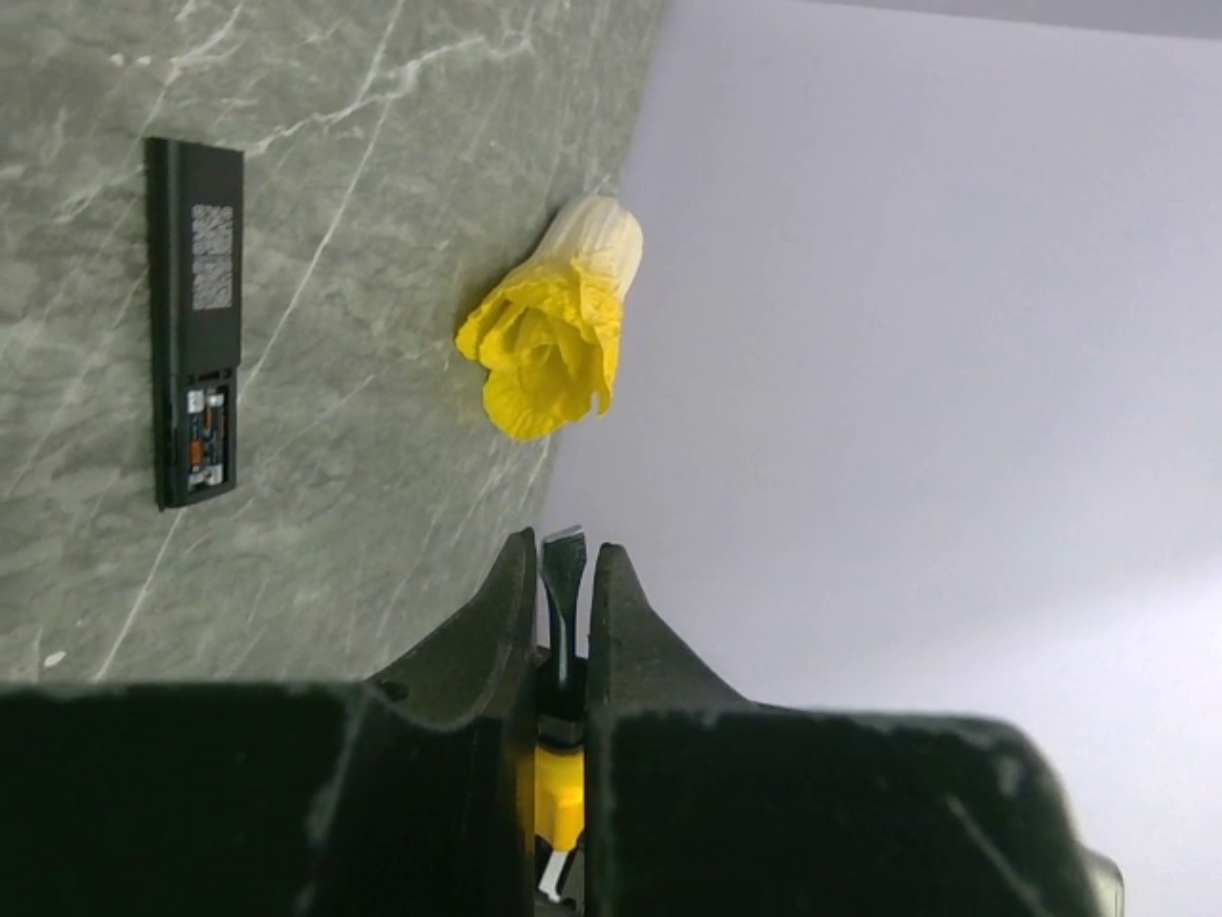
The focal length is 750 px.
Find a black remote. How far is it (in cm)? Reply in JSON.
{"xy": [197, 325], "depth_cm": 30.2}
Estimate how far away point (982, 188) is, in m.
0.693
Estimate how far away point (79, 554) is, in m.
0.293
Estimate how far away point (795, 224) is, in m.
0.742
